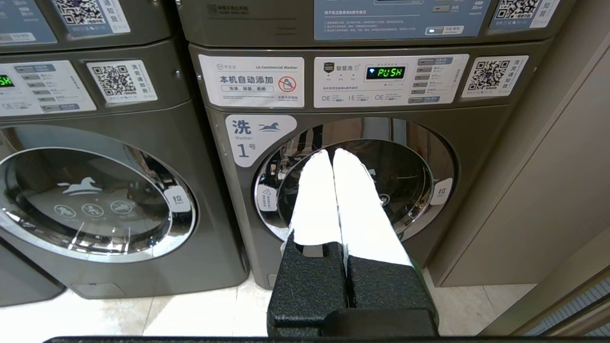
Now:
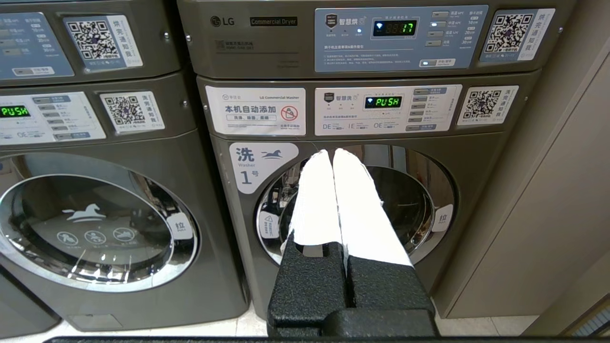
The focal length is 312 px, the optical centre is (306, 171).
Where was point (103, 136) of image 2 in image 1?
[93, 108]
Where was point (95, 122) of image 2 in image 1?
[84, 93]
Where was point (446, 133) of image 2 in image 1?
[449, 106]
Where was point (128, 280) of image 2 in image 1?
[129, 251]
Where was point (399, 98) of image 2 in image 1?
[402, 68]
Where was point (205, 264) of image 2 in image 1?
[204, 236]
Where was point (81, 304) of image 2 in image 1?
[84, 273]
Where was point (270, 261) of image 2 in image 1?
[268, 232]
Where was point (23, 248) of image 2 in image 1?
[20, 220]
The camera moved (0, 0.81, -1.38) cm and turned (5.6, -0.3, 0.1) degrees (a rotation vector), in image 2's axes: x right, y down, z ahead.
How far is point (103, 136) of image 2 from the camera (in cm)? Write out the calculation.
In image 1: (93, 108)
Lens distortion: small
Without the rotation = (93, 108) rotated by (-5.6, 0.3, -0.1) degrees = (98, 140)
Shift in x = 98 − 103 = -5 px, too small to triangulate
Depth ≈ 63.3 cm
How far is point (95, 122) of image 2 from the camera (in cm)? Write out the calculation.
In image 1: (84, 93)
Lens distortion: small
Without the rotation = (84, 93) rotated by (-5.6, 0.3, -0.1) degrees = (91, 125)
Shift in x = 91 − 95 = -4 px, too small to triangulate
Depth ≈ 61.2 cm
